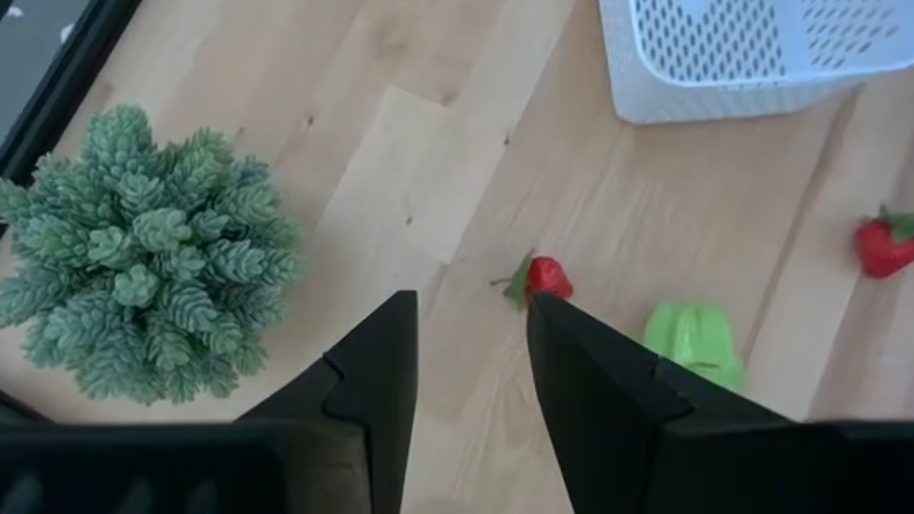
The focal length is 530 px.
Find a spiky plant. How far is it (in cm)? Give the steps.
Position in the image: (138, 252)
Opposite edges: (86, 394), (166, 145)
Size in the image = √((166 - 86)² + (394 - 145)²) = 262 px
True size ≈ 12.5 cm
Depth = focal length · true size / size in the image = 530 · 12.5 / 262 = 25.3 cm
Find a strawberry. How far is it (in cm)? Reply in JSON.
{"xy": [548, 274], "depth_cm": 31.5}
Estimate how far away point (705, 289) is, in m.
0.330
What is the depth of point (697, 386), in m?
0.065
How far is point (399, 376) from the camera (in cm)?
7.9
